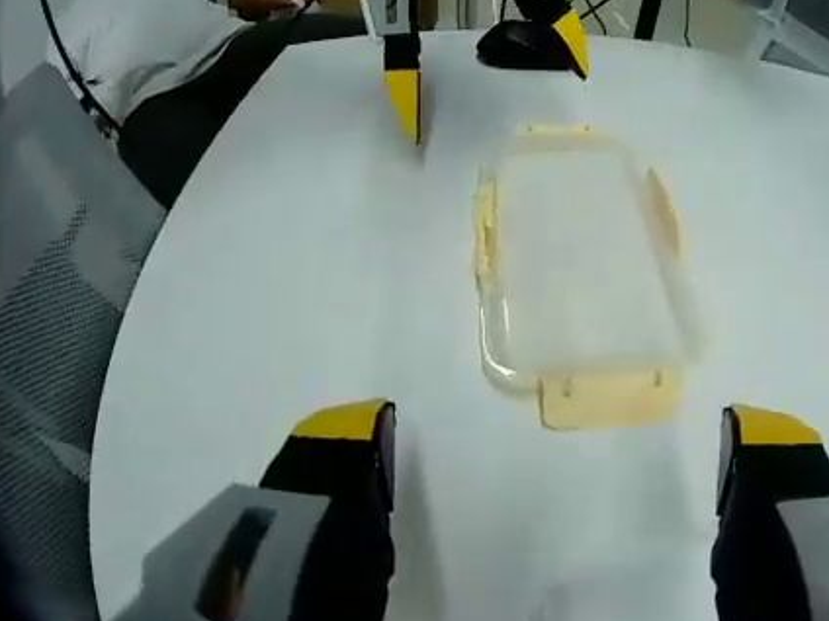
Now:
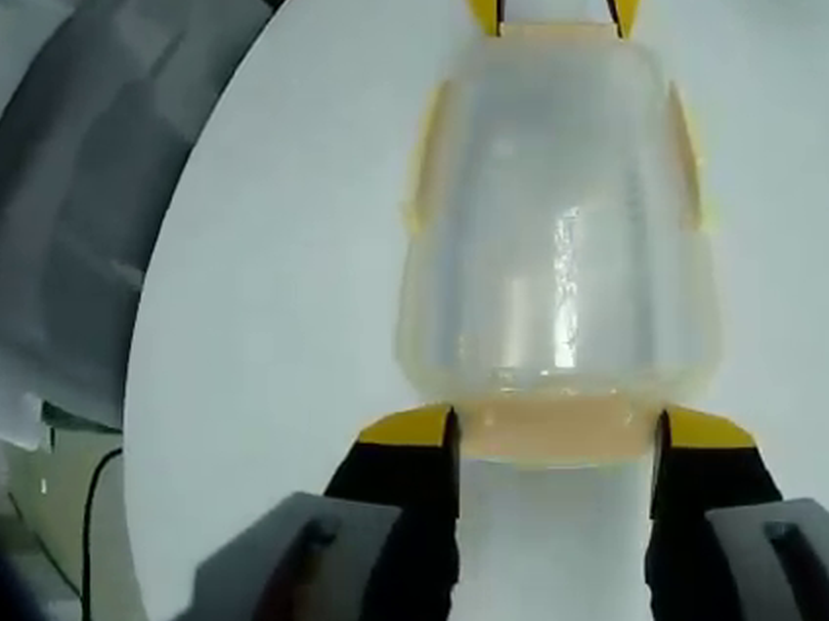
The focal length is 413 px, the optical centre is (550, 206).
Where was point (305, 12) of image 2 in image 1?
[200, 236]
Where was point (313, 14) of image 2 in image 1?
[210, 243]
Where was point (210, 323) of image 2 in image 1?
out of view
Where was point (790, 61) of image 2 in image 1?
out of view
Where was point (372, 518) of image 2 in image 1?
on the gripper
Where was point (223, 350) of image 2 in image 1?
out of view
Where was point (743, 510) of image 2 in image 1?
on the gripper
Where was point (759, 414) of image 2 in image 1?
out of view
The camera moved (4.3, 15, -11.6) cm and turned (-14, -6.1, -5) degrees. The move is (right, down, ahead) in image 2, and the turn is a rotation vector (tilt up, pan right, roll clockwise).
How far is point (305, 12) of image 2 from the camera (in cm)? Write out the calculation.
In image 1: (200, 236)
Lens distortion: too large to triangulate
Depth by eye ≈ 33.8 cm
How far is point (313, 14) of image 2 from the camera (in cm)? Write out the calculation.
In image 1: (210, 243)
Lens distortion: too large to triangulate
Depth by eye ≈ 33.6 cm
